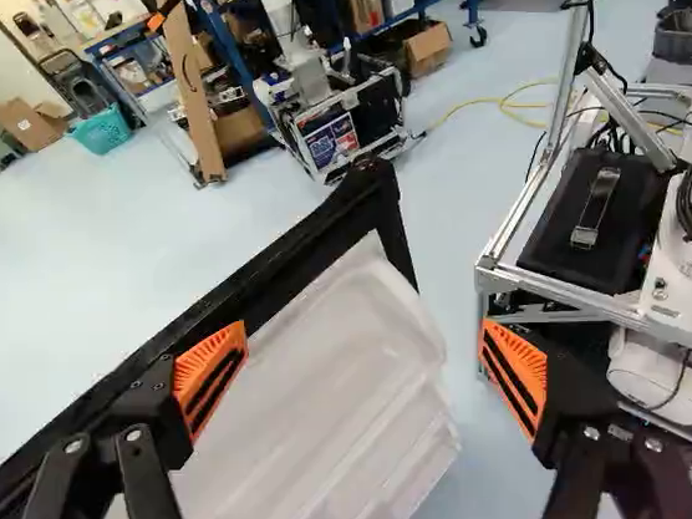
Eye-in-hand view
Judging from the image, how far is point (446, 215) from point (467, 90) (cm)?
117 cm
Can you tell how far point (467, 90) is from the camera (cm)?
192 cm
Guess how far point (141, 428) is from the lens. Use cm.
10 cm
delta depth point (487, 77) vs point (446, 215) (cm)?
66 cm
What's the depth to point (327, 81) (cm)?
144 cm
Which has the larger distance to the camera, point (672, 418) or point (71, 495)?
Point (672, 418)
